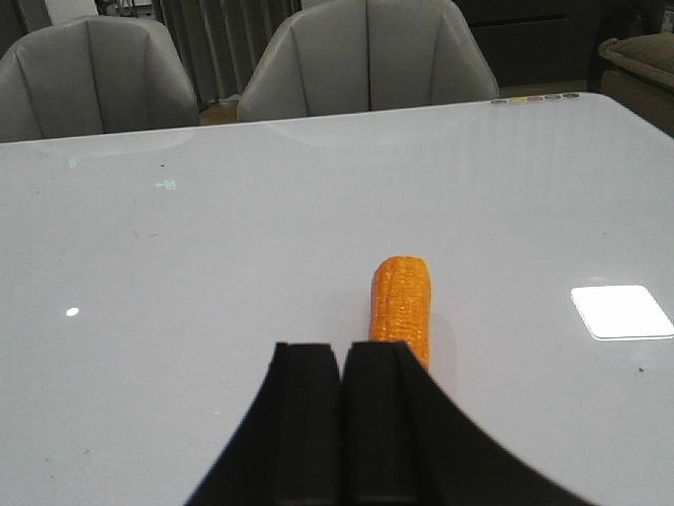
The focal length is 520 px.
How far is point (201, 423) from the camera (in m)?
0.326
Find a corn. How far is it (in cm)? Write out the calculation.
Pixel: (401, 281)
Edge pixels: (371, 312), (429, 313)
Span in pixels = sqrt((429 - 371)^2 + (313 - 312)^2) = 58 px
Real span ≈ 3.8 cm
Depth = focal length * real span / span in pixels = 520 * 3.8 / 58 = 34.1 cm
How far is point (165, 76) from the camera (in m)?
1.077
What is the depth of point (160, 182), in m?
0.681
